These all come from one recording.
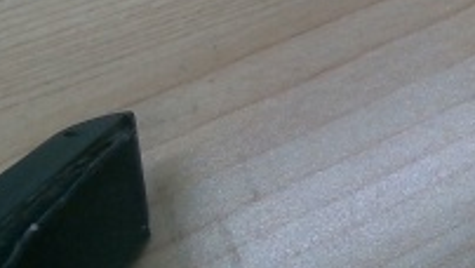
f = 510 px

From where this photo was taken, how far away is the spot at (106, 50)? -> Around 12.2 cm
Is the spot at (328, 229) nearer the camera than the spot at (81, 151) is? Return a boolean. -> False
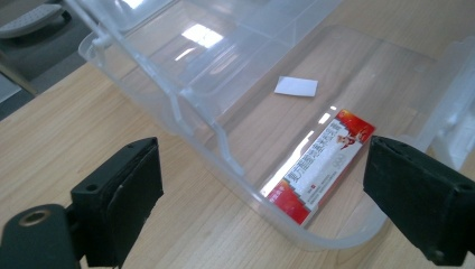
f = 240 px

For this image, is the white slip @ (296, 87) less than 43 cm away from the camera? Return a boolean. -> True
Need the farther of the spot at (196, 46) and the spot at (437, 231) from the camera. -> The spot at (196, 46)
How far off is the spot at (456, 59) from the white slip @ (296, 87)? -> Around 21.1 cm
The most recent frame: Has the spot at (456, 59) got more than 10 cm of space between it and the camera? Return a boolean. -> True
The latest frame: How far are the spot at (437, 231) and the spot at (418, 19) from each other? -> Around 41.7 cm
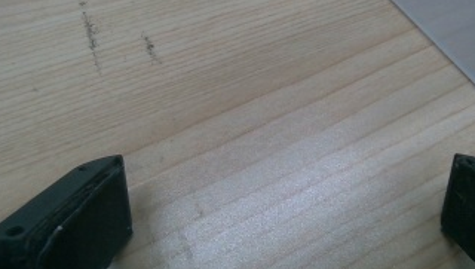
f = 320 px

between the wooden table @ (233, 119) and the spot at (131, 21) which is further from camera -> The spot at (131, 21)
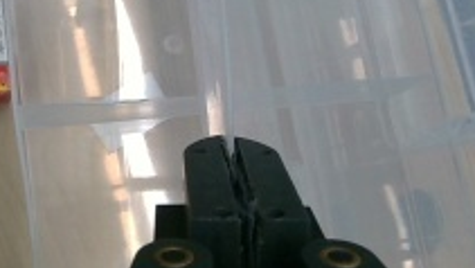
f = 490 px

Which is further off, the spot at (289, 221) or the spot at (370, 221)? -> The spot at (370, 221)
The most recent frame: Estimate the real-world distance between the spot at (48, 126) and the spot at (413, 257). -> Around 26.5 cm
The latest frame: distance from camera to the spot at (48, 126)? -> Around 28.5 cm
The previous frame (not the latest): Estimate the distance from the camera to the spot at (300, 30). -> Around 13.4 cm
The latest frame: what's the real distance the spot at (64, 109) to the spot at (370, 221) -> Around 22.0 cm
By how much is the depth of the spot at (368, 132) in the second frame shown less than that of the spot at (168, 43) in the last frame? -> 7.1 cm
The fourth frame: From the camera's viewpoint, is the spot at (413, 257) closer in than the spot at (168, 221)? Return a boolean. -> False
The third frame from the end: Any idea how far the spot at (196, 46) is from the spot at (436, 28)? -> Around 35.8 cm
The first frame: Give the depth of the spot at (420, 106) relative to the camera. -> Around 10.3 cm
